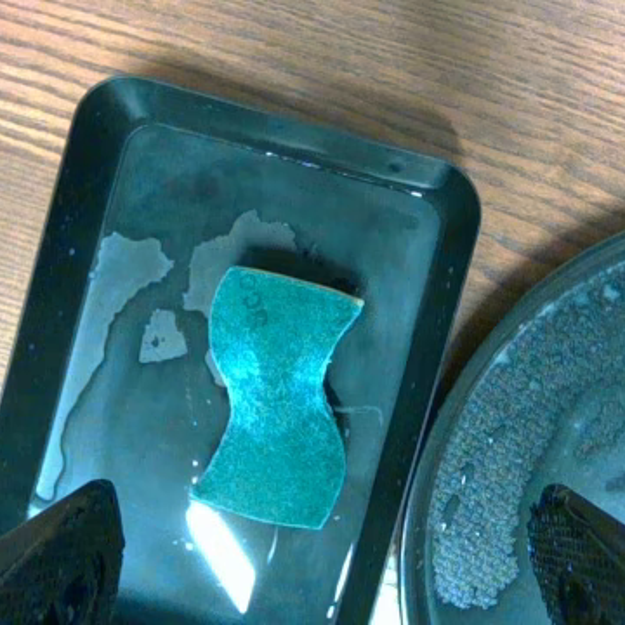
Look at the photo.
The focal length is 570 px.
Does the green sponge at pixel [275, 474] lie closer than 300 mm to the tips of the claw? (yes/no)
Yes.

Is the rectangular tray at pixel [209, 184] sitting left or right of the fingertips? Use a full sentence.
To grasp the rectangular tray at pixel [209, 184], the jaws have to slide left.

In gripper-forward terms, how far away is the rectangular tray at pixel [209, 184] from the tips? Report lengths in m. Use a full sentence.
The remaining forward travel before the fingers are even with the rectangular tray at pixel [209, 184] is 0.219 m.

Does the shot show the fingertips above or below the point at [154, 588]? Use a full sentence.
In the shot, the fingertips are above the point at [154, 588].

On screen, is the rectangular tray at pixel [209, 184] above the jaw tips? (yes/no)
Yes.

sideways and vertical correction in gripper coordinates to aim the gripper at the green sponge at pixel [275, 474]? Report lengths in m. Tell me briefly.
Move 0.024 m left and 0.113 m down.

